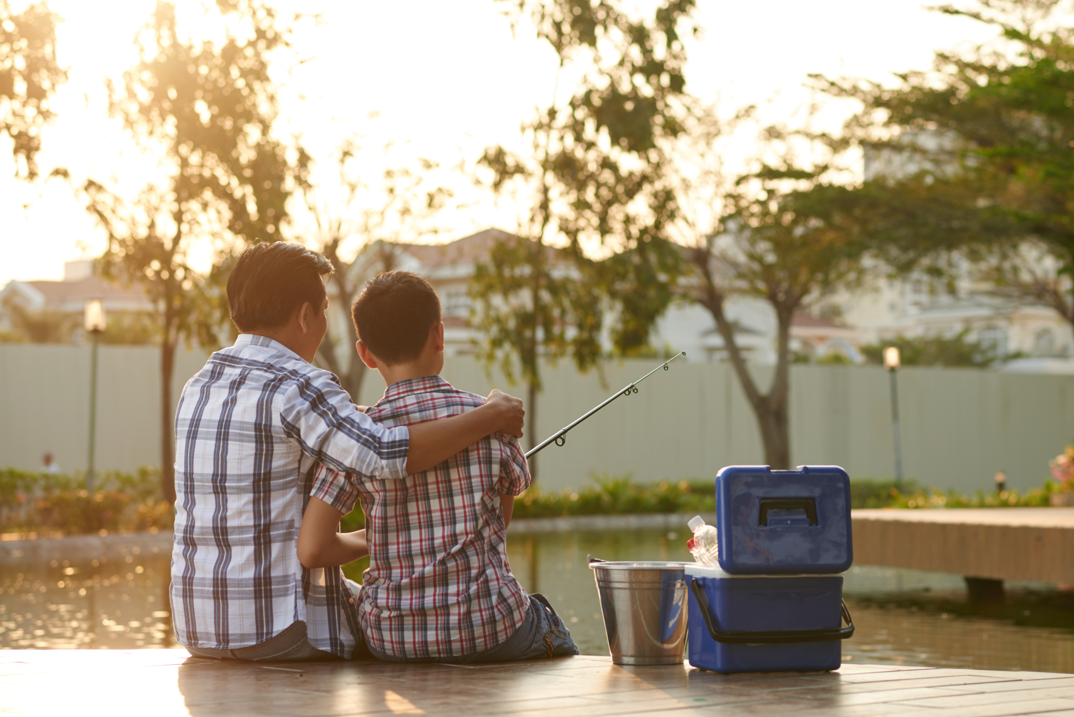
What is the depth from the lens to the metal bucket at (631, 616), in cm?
366.2
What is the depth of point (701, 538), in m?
3.775
